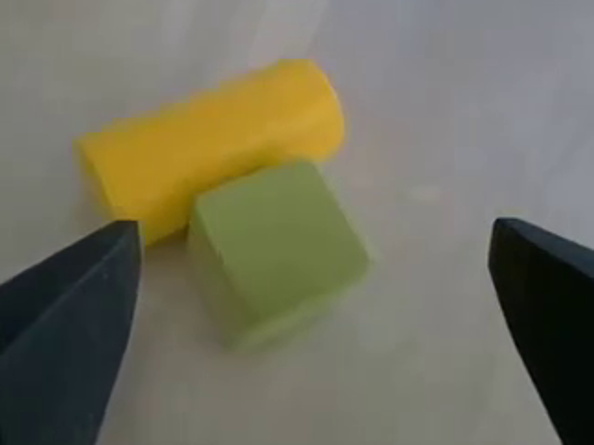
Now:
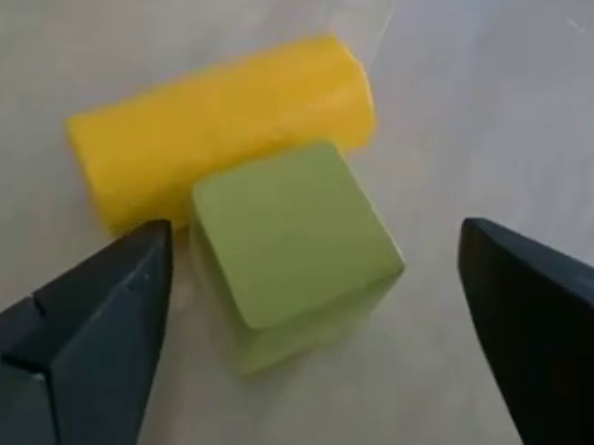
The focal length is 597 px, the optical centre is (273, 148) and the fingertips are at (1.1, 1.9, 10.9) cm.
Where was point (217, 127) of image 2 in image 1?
[212, 146]
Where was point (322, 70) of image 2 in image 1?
[299, 92]
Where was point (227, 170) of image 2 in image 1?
[223, 184]
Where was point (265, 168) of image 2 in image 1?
[257, 184]
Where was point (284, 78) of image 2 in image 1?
[267, 100]
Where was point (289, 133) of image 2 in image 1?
[272, 149]
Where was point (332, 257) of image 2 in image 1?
[317, 260]
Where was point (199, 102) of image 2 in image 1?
[195, 124]
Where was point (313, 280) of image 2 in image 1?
[302, 279]
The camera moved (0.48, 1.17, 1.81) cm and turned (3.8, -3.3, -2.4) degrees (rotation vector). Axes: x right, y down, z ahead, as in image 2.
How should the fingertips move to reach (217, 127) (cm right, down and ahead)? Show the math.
Same point in image 1: (212, 146)
Lens distortion: small
Without the rotation = (212, 146) rotated by (-3.8, 3.3, 2.4) degrees = (246, 184)
Shift in y = 184 - 127 = 57 px
Pixels from centre = 184 - 148 = 36 px
Depth = (focal length * move down - pixels from centre * move ahead) / shift = (597 * 1.17 - 36 * 1.81) / 57 = (698.49 - 65.16) / 57 = 633.33 / 57 = 11.1 cm
Right of the camera = (x - centre x) * depth / focal length = (217 - 273) * 11.1 / 597 = -1.0 cm
Down from the camera = (y - centre y) * depth / focal length = (127 - 148) * 11.1 / 597 = -0.4 cm
From the fingertips = (right, down, depth) - fingertips = (-1.0, -0.4, 11.1) - (1.1, 1.9, 10.9) = (-2.1, -2.3, 0.2) cm
If I closed now, would that point be between the fingertips? no
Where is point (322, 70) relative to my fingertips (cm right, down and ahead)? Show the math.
Same point in image 1: (299, 92)
Lens distortion: small
Without the rotation = (299, 92) rotated by (-3.8, 3.3, 2.4) degrees = (335, 133)
Shift in y = 133 - 70 = 63 px
Pixels from centre = 133 - 148 = -15 px
Depth = (focal length * move down - pixels from centre * move ahead) / shift = (597 * 1.17 - (-15) * 1.81) / 63 = (698.49 - (-27.15)) / 63 = 725.64 / 63 = 11.5 cm
Right of the camera = (x - centre x) * depth / focal length = (322 - 273) * 11.5 / 597 = 0.9 cm
Down from the camera = (y - centre y) * depth / focal length = (70 - 148) * 11.5 / 597 = -1.5 cm
From the fingertips = (right, down, depth) - fingertips = (0.9, -1.5, 11.5) - (1.1, 1.9, 10.9) = (-0.2, -3.4, 0.6) cm
If I closed now, would that point be between the fingertips? no
